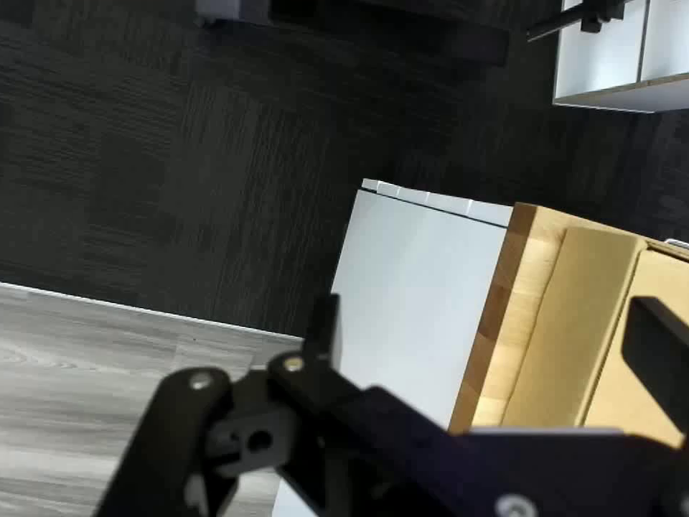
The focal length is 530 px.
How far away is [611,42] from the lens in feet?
3.510

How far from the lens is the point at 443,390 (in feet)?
1.732

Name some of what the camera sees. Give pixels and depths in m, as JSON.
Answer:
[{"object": "white cabinet", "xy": [418, 309], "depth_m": 0.649}]

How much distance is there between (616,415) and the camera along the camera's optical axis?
1.045 feet

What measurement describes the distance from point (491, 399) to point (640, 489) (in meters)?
0.333

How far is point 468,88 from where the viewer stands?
1.239 m

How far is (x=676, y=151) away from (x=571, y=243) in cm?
128.2

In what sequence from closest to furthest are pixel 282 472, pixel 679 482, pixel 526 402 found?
pixel 679 482, pixel 282 472, pixel 526 402

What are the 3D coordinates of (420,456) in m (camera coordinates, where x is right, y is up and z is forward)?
(0.012, -0.031, 0.081)

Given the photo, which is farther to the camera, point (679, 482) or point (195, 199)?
point (195, 199)

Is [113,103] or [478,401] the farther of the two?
[113,103]

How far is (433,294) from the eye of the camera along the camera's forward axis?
0.618 m

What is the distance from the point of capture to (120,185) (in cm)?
113.9

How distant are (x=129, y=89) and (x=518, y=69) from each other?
878 mm

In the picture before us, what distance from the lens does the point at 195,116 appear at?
1.143 m

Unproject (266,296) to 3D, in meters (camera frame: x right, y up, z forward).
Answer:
(-0.178, -0.088, 1.232)

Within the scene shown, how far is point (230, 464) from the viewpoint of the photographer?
0.114m

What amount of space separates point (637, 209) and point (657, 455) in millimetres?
1504
